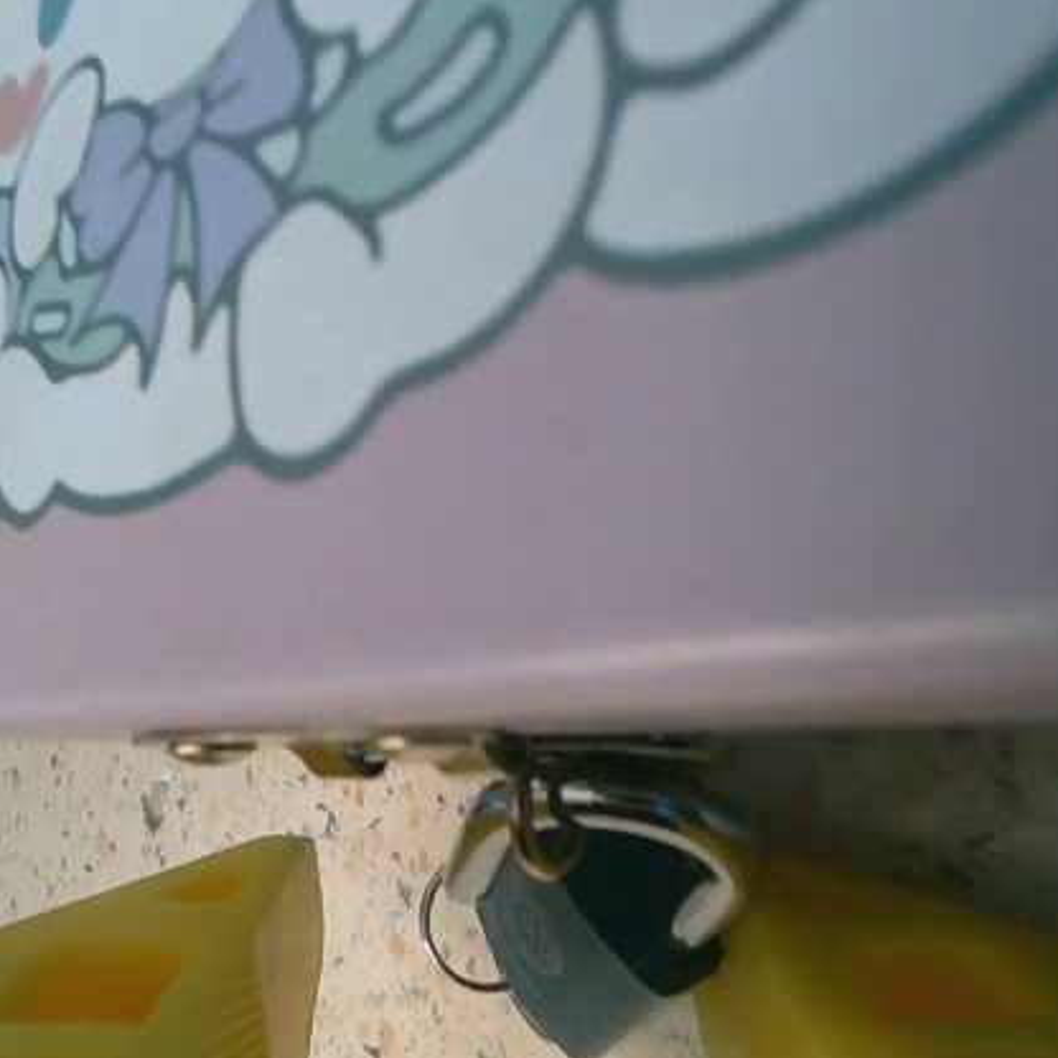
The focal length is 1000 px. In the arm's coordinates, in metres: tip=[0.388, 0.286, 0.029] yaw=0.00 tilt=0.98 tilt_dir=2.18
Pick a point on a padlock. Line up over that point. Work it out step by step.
Padlock: pixel (588, 944)
Spot straight below the gripper: (504, 886)
Offset right in the picture ≈ 0.012 m
Offset up in the picture ≈ -0.004 m
Picture right, in the arm's axes = (cos(yaw), sin(yaw)) = (cos(0.00), sin(0.00)) = (1.000, 0.000)
Picture up, in the arm's axes = (-sin(yaw), cos(yaw)) = (0.000, 1.000)
Move = offset right × picture right + offset up × picture up = 0.012 × (1.000, 0.000) + (-0.004) × (0.000, 1.000) = (0.012, -0.004) m
New position = tip + move = (0.388, 0.286) + (0.012, -0.004) = (0.400, 0.282) m
Distance to move = √(0.012² + (-0.004)²) = 0.013 m
Already lined up (within 0.02 m)? 0.013 < 0.02, so yes
